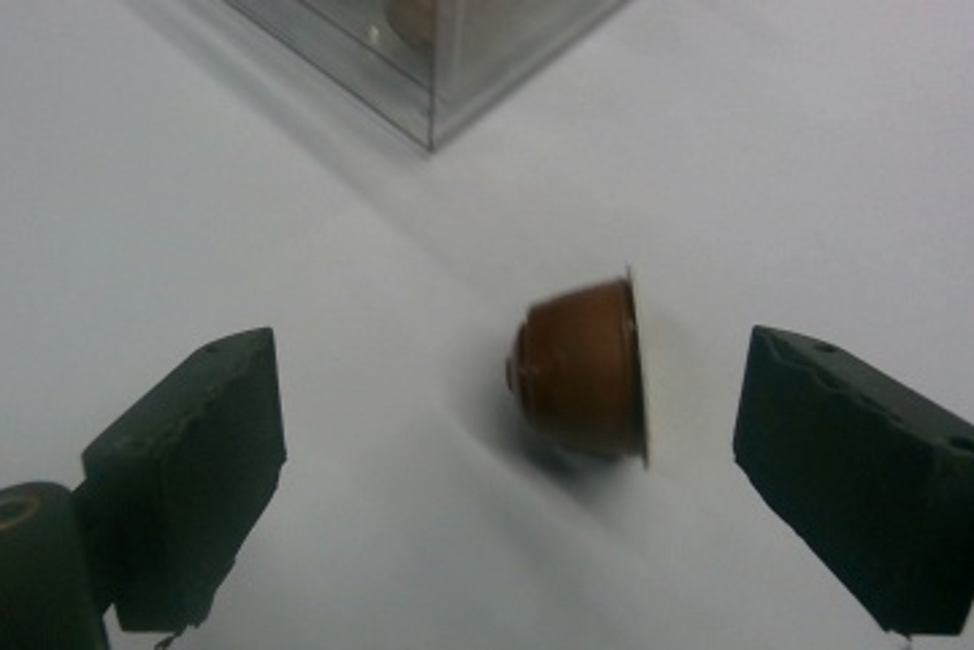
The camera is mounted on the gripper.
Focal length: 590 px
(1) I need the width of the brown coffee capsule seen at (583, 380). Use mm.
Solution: approximately 35 millimeters
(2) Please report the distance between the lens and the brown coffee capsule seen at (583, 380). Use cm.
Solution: approximately 14.3 centimeters
